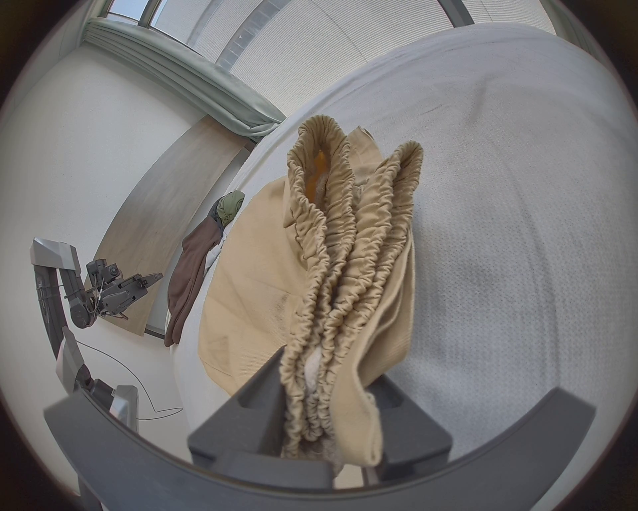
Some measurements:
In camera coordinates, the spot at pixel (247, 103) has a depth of 87 cm.
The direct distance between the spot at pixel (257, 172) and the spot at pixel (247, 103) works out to 86 cm.
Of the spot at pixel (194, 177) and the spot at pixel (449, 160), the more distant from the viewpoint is the spot at pixel (194, 177).
